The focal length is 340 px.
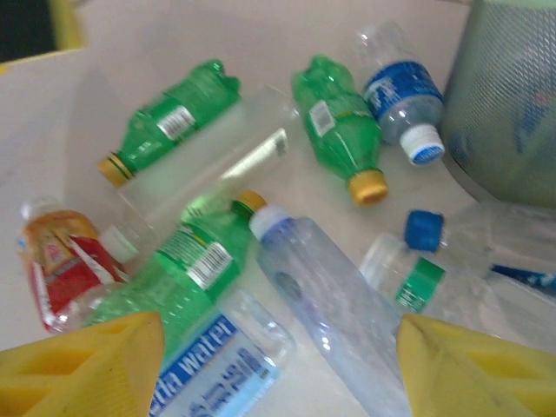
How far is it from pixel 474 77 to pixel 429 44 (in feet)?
0.658

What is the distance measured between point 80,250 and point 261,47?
1.093 ft

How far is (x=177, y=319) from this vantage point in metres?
0.225

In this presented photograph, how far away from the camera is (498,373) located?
0.236 ft

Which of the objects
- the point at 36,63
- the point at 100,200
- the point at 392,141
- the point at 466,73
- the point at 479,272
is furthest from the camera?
the point at 36,63

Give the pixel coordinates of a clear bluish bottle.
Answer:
[348, 304]

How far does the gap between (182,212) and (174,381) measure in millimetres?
122

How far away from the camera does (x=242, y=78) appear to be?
0.415 metres

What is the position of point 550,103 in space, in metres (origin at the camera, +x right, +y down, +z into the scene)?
(0.160, -0.061, 0.198)

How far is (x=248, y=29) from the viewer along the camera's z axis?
46.9 cm

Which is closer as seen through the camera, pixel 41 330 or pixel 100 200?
pixel 41 330

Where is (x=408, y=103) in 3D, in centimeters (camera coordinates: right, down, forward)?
(11.2, -8.8, 28.7)

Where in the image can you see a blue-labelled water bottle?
(217, 365)

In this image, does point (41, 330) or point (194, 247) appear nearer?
point (194, 247)

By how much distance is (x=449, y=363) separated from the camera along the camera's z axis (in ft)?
0.221

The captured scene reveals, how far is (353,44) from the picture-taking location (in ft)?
1.397

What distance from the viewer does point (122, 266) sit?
0.279 metres

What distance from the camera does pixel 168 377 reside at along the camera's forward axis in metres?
0.198

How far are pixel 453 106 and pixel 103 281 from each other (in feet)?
1.002
